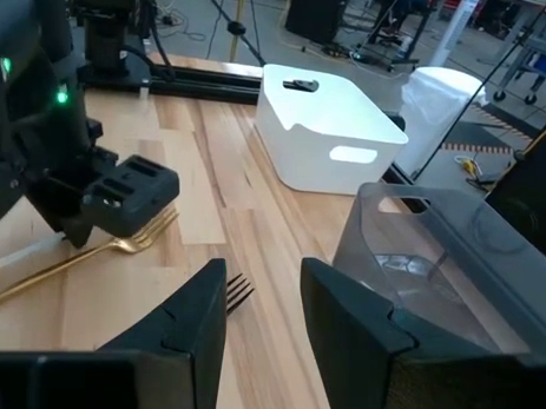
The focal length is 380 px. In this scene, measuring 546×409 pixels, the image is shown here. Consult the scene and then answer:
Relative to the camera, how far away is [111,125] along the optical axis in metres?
0.450

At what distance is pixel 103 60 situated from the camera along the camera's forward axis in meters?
0.502

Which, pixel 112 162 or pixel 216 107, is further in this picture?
pixel 216 107

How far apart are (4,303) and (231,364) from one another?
0.527 feet

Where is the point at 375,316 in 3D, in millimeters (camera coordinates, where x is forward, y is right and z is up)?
(74, 19, -21)

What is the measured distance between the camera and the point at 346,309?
79 millimetres

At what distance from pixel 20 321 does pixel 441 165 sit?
2.861m

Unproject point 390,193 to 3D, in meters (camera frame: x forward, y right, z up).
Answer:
(0.361, 0.106, 0.010)

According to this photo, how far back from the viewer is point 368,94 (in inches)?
137.37

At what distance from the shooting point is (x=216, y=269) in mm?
96

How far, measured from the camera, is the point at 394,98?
3582 millimetres

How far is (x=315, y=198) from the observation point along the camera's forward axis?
0.453 metres

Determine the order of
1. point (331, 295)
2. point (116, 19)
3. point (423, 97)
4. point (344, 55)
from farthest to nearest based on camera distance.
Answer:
1. point (344, 55)
2. point (423, 97)
3. point (116, 19)
4. point (331, 295)

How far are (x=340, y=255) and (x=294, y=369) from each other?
0.379 feet

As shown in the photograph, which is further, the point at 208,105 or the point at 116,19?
the point at 208,105

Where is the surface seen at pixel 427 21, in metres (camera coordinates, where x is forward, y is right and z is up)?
(4.585, 1.763, 2.103)

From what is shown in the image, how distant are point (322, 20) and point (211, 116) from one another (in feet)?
13.937

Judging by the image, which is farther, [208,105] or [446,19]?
[446,19]

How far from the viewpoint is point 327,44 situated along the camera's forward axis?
172.10 inches

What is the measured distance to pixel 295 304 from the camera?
319 mm

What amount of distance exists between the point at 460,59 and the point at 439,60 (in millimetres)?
518

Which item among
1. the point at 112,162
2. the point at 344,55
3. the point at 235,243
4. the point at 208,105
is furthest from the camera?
the point at 344,55

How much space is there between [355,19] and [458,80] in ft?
10.112
